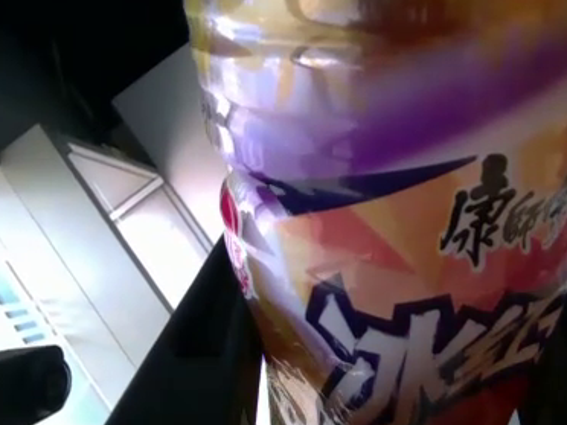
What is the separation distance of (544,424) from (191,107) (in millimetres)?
4056

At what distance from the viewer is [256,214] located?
71 millimetres

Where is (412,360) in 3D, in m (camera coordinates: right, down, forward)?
(0.019, 0.022, 0.072)

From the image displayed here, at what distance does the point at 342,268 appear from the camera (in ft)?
0.221

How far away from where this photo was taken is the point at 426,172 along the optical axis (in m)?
0.059

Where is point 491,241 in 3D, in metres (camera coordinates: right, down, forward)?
(0.028, 0.004, 0.063)

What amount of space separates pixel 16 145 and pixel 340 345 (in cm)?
295.1

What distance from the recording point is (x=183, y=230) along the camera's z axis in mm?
3837

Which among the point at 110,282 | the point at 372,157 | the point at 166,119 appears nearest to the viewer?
the point at 372,157

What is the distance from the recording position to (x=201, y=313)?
0.087m

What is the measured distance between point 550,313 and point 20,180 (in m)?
2.921

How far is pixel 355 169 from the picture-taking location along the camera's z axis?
0.061 metres

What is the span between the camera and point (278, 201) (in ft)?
0.222

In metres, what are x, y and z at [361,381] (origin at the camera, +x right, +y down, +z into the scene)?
(0.012, 0.026, 0.075)

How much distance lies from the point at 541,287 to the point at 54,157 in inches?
112.47

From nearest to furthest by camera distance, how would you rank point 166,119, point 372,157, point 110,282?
point 372,157 → point 110,282 → point 166,119

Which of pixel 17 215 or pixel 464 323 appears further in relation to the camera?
pixel 17 215

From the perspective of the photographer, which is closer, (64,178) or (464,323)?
(464,323)

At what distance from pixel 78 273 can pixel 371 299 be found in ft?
8.987

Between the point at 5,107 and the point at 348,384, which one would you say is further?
the point at 5,107

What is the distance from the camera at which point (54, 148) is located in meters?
2.662

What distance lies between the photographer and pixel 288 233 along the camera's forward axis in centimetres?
6.9

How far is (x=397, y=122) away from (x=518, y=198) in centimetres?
2.0
